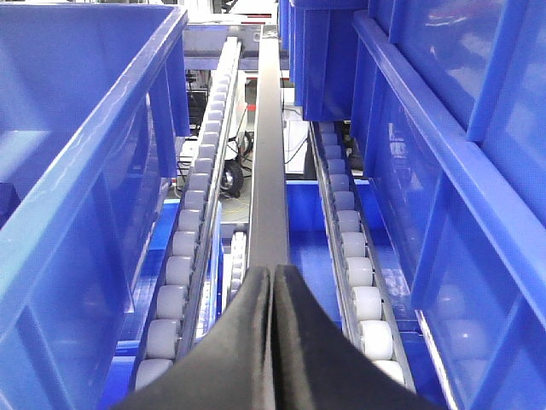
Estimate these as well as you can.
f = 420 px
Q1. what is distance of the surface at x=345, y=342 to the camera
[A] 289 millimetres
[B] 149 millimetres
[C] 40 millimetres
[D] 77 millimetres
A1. [D] 77 millimetres

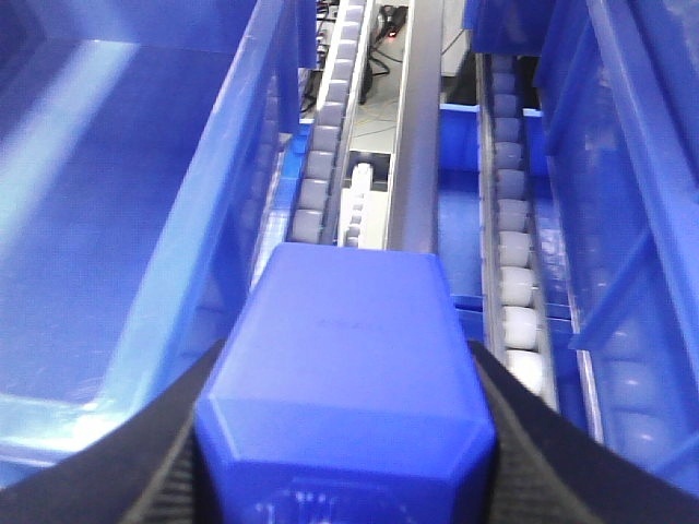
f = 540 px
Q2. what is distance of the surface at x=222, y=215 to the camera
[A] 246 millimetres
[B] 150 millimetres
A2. [A] 246 millimetres

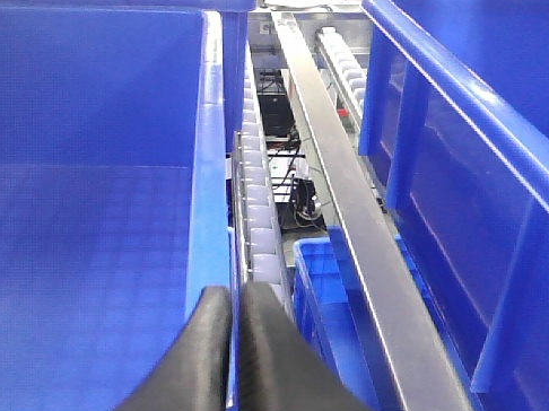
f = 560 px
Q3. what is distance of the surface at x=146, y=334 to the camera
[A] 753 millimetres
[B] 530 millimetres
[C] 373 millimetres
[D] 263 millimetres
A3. [C] 373 millimetres

